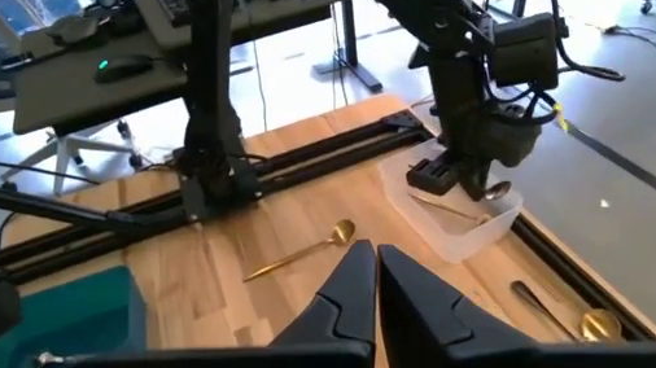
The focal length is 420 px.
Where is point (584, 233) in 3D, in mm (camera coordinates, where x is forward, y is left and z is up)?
(1611, -1008, -197)

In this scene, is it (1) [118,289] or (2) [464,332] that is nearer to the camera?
(2) [464,332]

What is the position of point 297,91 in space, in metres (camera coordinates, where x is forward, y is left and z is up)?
(2.617, 0.185, 0.572)

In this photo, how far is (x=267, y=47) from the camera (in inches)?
123.19

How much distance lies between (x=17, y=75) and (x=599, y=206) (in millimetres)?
2026

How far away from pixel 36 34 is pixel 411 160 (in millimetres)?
1160

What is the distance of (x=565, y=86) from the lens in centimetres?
238.0

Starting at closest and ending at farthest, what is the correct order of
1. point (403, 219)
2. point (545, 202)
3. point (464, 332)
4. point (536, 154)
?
point (464, 332), point (403, 219), point (545, 202), point (536, 154)

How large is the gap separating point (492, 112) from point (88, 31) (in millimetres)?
1082

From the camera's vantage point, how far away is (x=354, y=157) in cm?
75.2

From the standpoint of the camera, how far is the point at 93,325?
1.841 ft

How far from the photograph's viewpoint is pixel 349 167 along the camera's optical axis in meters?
0.747

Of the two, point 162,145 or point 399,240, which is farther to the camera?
point 162,145

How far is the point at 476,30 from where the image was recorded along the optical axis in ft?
1.317

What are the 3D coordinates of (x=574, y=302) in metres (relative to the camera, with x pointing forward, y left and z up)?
(0.501, -0.303, -0.146)

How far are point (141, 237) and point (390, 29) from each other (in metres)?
2.906

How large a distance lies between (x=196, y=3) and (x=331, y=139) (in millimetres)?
374

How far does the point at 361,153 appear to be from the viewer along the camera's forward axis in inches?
29.69

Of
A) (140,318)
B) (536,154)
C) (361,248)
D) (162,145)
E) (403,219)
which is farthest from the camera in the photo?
(162,145)

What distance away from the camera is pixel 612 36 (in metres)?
2.722

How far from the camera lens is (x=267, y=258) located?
61.5 centimetres

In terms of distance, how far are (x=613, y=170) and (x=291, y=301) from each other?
1.871 meters

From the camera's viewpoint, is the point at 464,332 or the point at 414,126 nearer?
the point at 464,332
